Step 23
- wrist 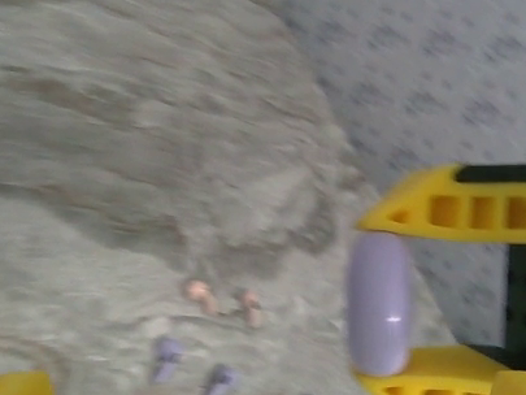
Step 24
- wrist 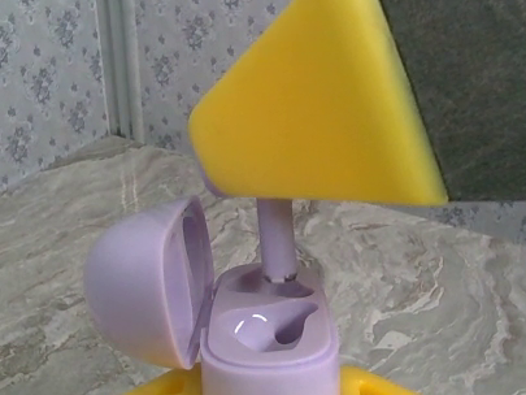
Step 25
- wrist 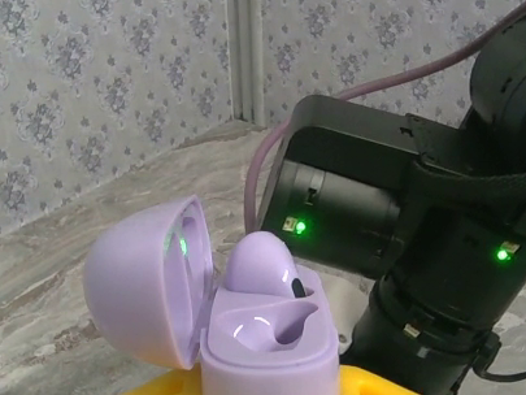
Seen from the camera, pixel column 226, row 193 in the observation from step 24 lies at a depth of 86 mm.
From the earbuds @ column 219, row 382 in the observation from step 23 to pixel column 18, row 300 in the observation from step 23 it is 162 mm.
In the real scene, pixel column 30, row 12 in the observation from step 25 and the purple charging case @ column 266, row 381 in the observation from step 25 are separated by 610 mm, point to point.
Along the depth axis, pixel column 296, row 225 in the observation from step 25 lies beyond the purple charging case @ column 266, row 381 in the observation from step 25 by 144 mm.
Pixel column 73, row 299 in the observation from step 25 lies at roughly 489 mm from the camera.
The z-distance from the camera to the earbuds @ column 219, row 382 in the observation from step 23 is 391 mm.
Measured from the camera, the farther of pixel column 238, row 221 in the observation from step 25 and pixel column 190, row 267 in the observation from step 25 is pixel column 238, row 221 in the observation from step 25.
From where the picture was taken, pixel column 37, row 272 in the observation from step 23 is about 331 mm away.
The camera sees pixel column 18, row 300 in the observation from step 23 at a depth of 314 mm.
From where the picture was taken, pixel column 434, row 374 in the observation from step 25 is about 240 mm away.
